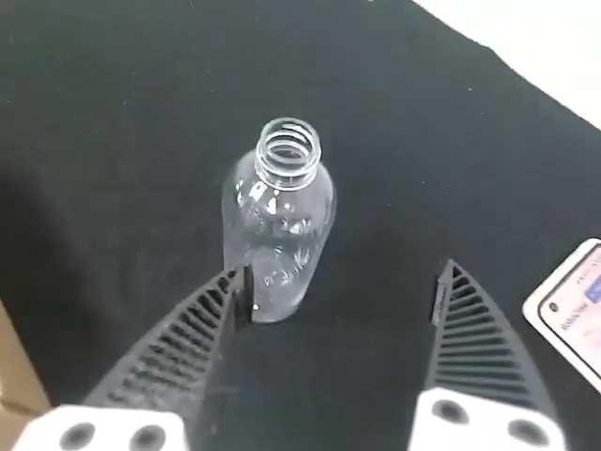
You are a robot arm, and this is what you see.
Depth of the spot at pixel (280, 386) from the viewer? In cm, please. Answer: 19.4 cm.
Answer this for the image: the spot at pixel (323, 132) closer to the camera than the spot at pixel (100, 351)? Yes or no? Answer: No.
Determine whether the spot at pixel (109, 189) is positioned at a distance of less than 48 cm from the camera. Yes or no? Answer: Yes.
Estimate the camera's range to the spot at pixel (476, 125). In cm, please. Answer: 27.9 cm.
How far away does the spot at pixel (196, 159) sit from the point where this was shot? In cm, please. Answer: 24.6 cm.
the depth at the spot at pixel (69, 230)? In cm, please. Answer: 21.8 cm.
